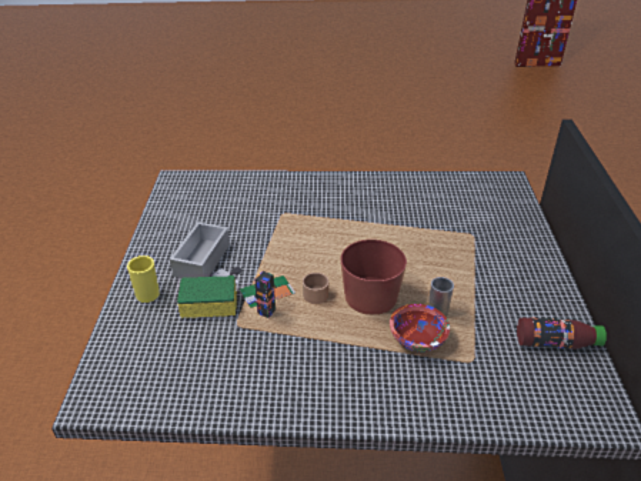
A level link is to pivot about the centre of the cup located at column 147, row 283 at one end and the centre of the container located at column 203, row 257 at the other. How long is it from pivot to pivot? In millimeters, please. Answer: 126 millimetres
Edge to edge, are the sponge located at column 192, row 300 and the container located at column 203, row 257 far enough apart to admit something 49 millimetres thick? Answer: no
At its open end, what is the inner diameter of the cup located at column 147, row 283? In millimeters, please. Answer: 40 millimetres
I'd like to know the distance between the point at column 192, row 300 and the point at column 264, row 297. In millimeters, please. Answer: 123 millimetres
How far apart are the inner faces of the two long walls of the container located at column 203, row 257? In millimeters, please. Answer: 54 millimetres
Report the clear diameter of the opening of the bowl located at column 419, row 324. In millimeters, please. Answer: 82 millimetres
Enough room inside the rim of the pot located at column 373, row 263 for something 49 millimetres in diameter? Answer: yes
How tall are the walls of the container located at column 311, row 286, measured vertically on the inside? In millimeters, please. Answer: 30 millimetres
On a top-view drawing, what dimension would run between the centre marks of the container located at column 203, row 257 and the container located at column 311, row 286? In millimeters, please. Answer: 236 millimetres
